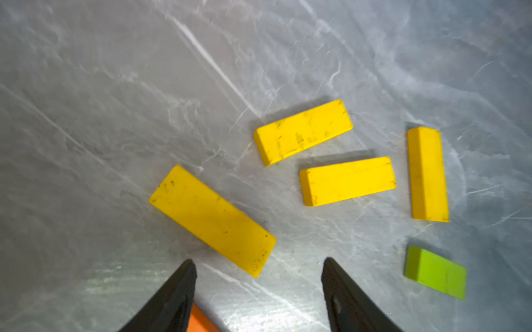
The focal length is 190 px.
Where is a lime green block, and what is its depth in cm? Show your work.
Position in the image: (431, 270)
Edges: (430, 287), (442, 257)
Span in pixels = sqrt((442 - 430)**2 + (287 - 257)**2) = 32 px
Real span ~ 3.0 cm
Depth = focal length * real span / span in pixels = 190 * 3.0 / 32 = 17.8 cm
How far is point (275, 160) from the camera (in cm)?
15.0
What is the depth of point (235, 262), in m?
0.130
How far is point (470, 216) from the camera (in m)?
0.216
